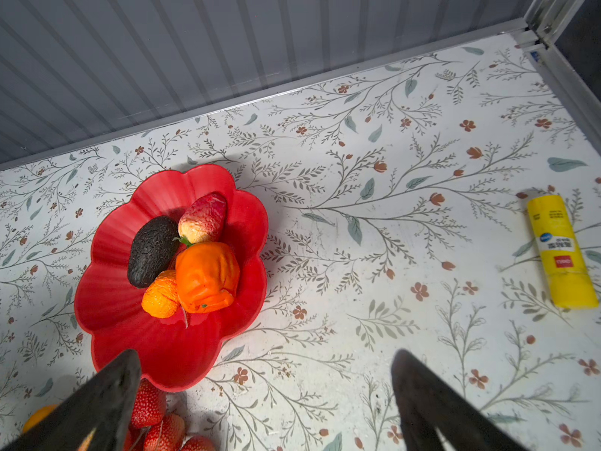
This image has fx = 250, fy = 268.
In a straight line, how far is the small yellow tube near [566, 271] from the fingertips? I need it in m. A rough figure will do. Around 0.29 meters
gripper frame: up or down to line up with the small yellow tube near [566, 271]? Down
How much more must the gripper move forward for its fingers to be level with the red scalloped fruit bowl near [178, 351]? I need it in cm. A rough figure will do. Around 13 centimeters
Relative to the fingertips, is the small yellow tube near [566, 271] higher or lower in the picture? Higher
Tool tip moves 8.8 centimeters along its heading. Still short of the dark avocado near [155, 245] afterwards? Yep
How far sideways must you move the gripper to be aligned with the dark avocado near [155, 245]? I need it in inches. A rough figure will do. Left 5 inches
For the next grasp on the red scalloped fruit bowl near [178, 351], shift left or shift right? Left
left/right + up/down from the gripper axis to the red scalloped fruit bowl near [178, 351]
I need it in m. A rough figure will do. Left 0.10 meters / down 0.17 meters
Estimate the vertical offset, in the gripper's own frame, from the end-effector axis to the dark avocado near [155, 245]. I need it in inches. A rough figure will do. Down 3 inches
